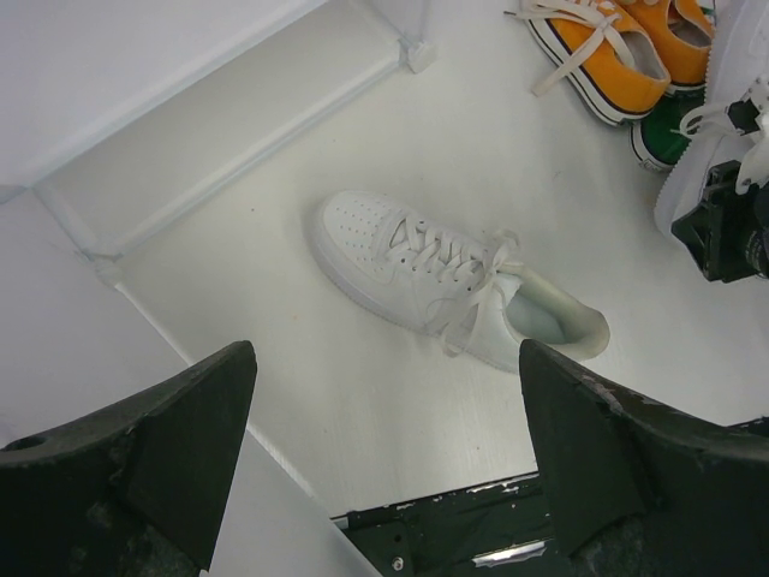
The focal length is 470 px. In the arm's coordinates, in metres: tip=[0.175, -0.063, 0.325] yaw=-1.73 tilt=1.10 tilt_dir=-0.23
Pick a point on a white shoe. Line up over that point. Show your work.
White shoe: at (738, 63)
Where the gripper would land: (348, 377)
Gap right in the picture: about 0.264 m
Gap up in the picture: about 0.208 m
Picture right, in the arm's axes = (cos(yaw), sin(yaw)) = (cos(-1.73), sin(-1.73)) = (-0.159, -0.987)
Picture up, in the arm's axes = (-sin(yaw), cos(yaw)) = (0.987, -0.159)
Move = gap right * picture right + gap up * picture up = 0.264 * (-0.159, -0.987) + 0.208 * (0.987, -0.159) = (0.163, -0.294) m
Goal = tip + move = (0.175, -0.063) + (0.163, -0.294) = (0.338, -0.357) m
Length of the move = sqrt(0.163^2 + (-0.294)^2) = 0.336 m
Lined up before the move (within 0.02 m)? 0.336 >= 0.02, so no
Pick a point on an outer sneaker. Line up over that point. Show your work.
Outer sneaker: at (425, 277)
Where the gripper would land: (348, 377)
Gap right in the picture: about 0.064 m
Gap up in the picture: about 0.084 m
Picture right, in the arm's axes = (cos(yaw), sin(yaw)) = (cos(-1.73), sin(-1.73)) = (-0.159, -0.987)
Picture up, in the arm's axes = (-sin(yaw), cos(yaw)) = (0.987, -0.159)
Move = gap right * picture right + gap up * picture up = 0.064 * (-0.159, -0.987) + 0.084 * (0.987, -0.159) = (0.073, -0.077) m
Goal = tip + move = (0.175, -0.063) + (0.073, -0.077) = (0.248, -0.140) m
Length of the move = sqrt(0.073^2 + (-0.077)^2) = 0.106 m
Lined up before the move (within 0.02 m)? 0.106 >= 0.02, so no
